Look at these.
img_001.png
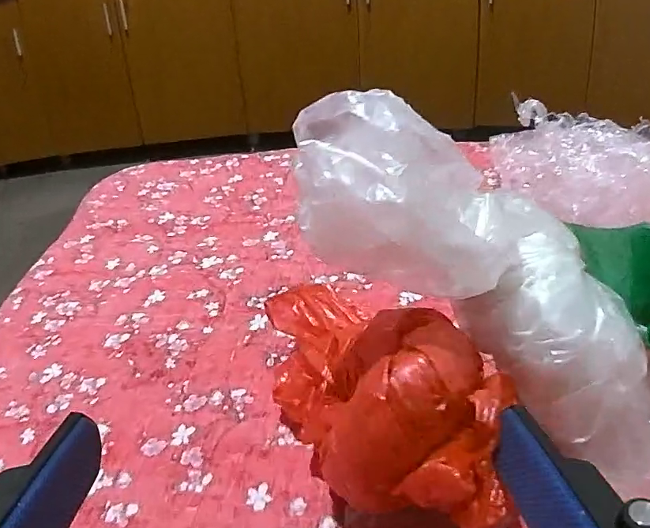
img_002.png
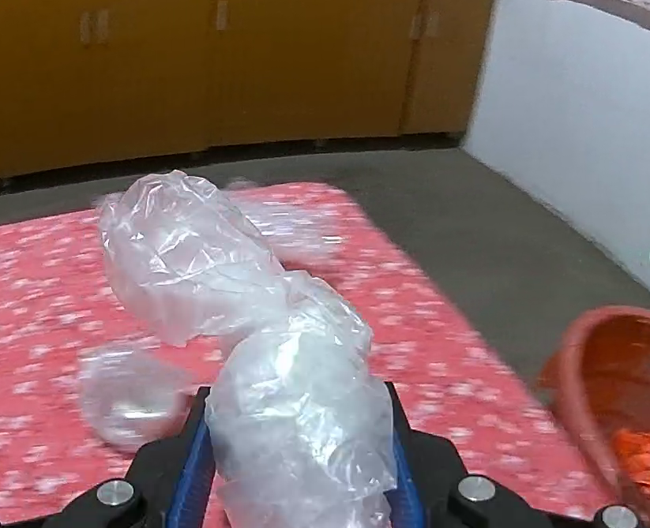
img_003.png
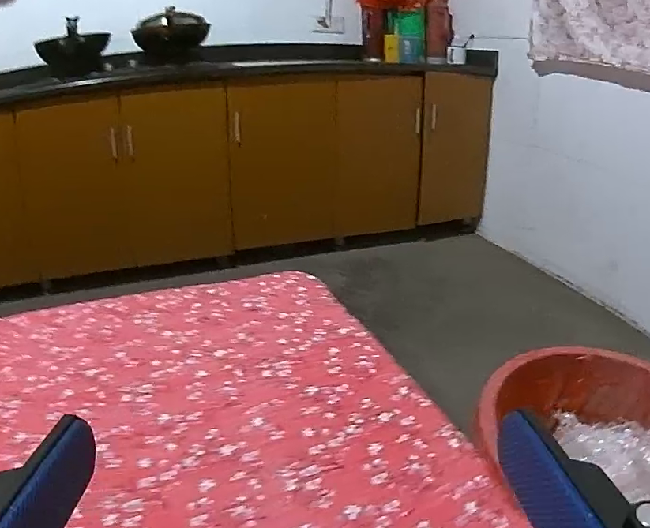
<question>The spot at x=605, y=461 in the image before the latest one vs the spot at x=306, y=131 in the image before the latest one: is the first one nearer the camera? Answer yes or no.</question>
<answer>Yes.</answer>
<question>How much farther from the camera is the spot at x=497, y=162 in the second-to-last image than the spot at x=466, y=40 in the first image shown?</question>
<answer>61.1 cm.</answer>
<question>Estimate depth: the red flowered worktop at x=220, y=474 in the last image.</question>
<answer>32.5 cm.</answer>
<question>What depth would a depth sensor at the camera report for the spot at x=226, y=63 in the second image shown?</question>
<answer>151.3 cm.</answer>
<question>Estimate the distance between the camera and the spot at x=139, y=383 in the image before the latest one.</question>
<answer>23.6 cm.</answer>
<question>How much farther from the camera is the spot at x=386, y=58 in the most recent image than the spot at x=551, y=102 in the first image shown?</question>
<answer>63.4 cm.</answer>
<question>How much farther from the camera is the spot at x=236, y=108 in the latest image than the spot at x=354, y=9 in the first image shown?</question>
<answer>31.9 cm.</answer>
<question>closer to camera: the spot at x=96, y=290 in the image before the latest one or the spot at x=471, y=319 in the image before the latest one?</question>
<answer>The spot at x=96, y=290 in the image before the latest one.</answer>
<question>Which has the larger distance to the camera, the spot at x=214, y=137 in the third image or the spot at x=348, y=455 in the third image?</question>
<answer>The spot at x=214, y=137 in the third image.</answer>
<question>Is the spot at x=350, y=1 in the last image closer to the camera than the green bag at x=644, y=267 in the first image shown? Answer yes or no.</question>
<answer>No.</answer>
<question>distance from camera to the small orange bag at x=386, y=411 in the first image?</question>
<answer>11.5 cm.</answer>
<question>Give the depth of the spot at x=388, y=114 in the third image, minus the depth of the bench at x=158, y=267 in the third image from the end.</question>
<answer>159.7 cm.</answer>
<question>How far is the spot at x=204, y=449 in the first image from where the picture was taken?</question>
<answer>17.4 cm.</answer>
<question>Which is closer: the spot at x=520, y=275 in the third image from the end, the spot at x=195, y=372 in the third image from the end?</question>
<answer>The spot at x=520, y=275 in the third image from the end.</answer>
